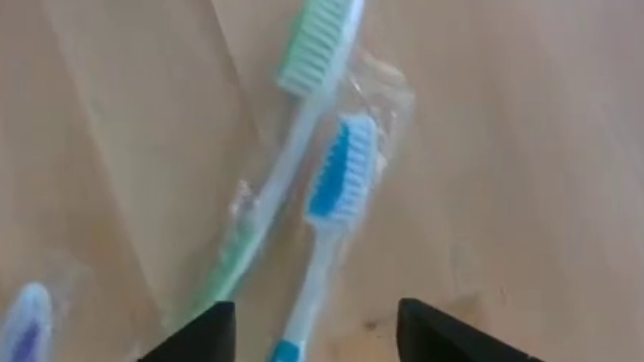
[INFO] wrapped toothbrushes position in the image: (345, 183)
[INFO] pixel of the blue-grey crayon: can't see any blue-grey crayon
